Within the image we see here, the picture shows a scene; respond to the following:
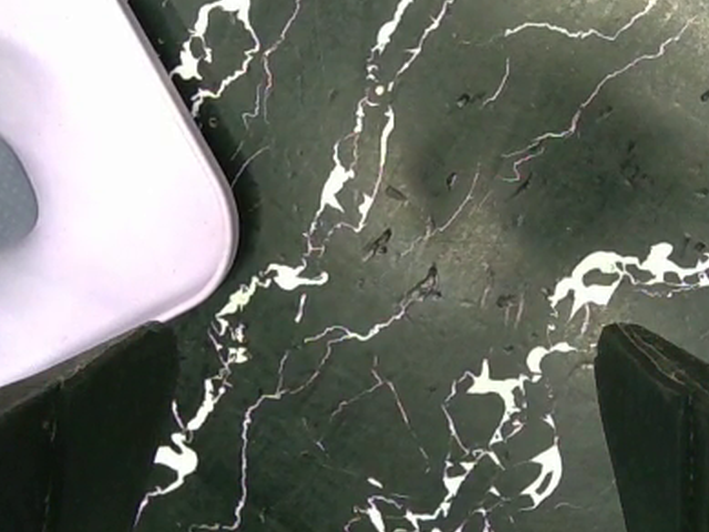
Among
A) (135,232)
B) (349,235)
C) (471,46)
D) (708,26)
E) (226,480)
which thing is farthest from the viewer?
(226,480)

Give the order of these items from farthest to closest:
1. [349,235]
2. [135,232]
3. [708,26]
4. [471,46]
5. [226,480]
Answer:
1. [226,480]
2. [135,232]
3. [349,235]
4. [471,46]
5. [708,26]

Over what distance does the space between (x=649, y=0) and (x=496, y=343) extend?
0.119 meters

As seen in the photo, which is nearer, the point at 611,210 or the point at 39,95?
the point at 611,210

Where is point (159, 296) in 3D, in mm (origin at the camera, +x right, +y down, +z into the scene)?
(-73, 11, 279)

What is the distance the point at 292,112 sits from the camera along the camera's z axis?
9.62 inches

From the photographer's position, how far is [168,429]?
0.988ft

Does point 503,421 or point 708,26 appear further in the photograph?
point 503,421

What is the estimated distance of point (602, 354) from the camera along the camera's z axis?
14.3 cm

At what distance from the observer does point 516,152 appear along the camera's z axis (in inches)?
8.83

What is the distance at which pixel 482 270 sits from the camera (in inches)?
9.42

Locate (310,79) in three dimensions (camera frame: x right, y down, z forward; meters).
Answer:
(-0.014, -0.062, 0.239)

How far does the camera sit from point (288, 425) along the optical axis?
28.3cm

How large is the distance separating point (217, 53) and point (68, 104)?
0.203 feet

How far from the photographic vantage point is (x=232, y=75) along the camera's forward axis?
24.7 cm

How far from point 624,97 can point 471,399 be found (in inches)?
4.56

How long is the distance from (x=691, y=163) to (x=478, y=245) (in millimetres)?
72

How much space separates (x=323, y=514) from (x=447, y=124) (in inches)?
6.40

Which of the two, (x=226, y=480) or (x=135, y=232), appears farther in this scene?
(x=226, y=480)

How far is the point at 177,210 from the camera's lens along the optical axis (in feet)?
0.872

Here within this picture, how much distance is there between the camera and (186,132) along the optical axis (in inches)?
9.55

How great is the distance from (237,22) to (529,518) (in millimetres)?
204

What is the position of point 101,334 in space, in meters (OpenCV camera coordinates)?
(-0.099, 0.027, 0.293)
